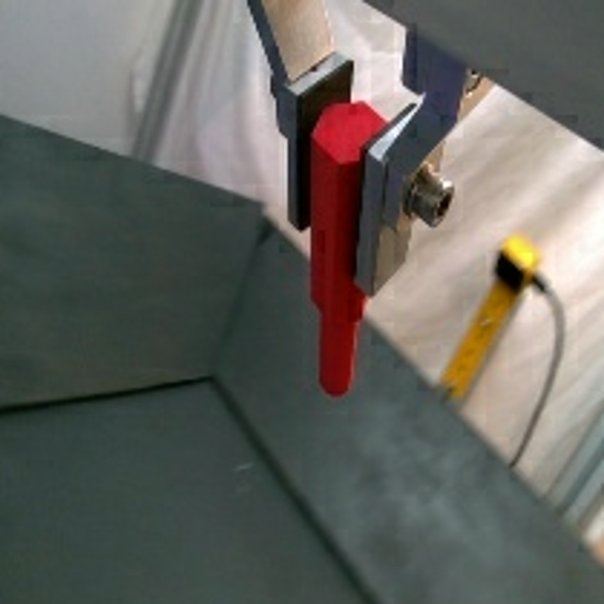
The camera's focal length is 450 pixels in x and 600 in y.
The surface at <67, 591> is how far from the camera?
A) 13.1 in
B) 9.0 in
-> A)
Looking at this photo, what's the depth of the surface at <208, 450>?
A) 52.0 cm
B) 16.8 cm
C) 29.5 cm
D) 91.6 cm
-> A)
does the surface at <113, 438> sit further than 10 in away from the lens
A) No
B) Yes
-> B)
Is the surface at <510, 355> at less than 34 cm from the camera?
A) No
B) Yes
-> A)
